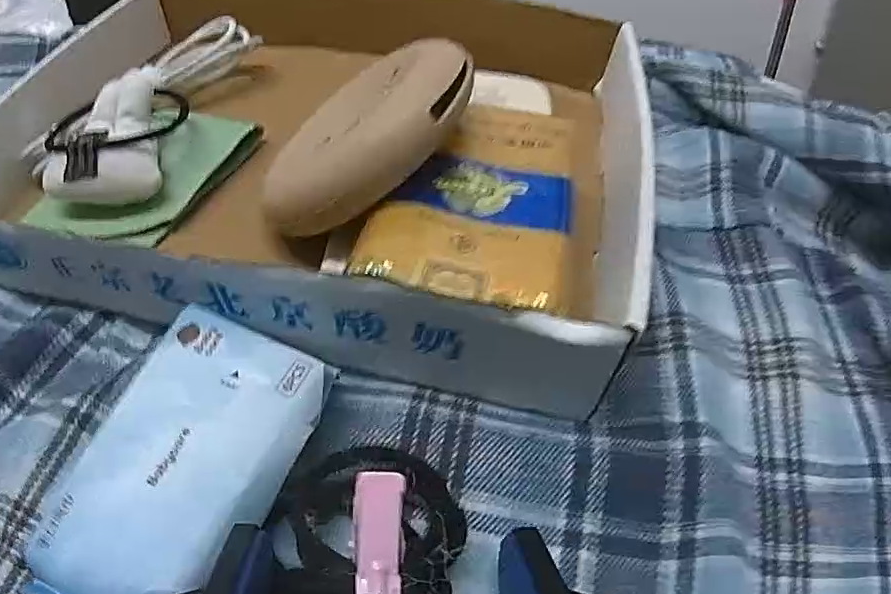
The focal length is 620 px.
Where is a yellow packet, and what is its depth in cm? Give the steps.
Location: (477, 227)
Edge pixels: (395, 191), (572, 218)
Apparent span = √((572 − 395)² + (218 − 191)²) = 179 px
True span ≈ 4.9 cm
Distance from the camera = focal length × true span ÷ apparent span = 620 × 4.9 ÷ 179 = 17.0 cm
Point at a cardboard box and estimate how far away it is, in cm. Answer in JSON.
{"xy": [227, 263], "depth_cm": 13.8}
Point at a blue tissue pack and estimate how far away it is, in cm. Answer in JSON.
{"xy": [205, 434], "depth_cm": 12.6}
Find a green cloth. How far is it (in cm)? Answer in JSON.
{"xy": [205, 150], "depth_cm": 21.4}
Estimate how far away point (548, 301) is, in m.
0.142
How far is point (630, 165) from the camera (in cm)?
17.0
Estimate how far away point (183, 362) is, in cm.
13.8
